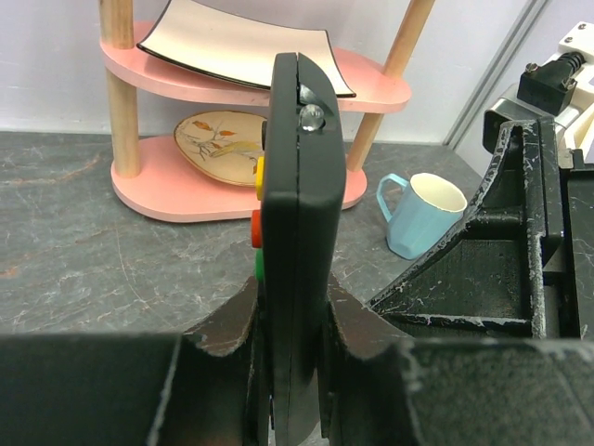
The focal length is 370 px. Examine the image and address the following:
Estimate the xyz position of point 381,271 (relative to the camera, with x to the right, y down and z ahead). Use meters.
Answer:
(0.112, 0.068, 0.516)

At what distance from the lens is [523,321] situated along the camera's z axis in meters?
0.11

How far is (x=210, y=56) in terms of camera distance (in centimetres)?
37.9

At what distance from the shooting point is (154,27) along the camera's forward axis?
0.38 meters

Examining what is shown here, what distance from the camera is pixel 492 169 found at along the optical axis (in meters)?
0.14

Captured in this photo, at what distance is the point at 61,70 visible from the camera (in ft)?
1.69

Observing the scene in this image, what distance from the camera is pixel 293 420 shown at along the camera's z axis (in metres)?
0.11

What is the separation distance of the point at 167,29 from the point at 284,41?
0.15 m

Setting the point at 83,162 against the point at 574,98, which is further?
the point at 83,162

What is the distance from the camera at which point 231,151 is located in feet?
1.83

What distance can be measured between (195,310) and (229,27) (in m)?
0.36

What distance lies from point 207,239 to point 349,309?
15.90 inches

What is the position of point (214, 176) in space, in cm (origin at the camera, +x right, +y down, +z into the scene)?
(-11.8, -6.4, 48.8)

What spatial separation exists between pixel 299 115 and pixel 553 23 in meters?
0.88

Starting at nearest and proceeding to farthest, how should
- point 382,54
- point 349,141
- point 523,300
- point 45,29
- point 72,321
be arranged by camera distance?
point 523,300 < point 72,321 < point 45,29 < point 382,54 < point 349,141

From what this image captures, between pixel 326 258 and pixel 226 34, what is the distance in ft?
1.52

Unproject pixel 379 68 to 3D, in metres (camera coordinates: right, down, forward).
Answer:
(0.116, -0.235, 0.549)

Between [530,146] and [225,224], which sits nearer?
[530,146]

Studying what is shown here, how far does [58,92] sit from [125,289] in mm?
346

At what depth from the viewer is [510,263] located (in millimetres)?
128

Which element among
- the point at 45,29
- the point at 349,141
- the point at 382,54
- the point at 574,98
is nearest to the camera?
the point at 574,98

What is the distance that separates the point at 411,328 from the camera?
135mm
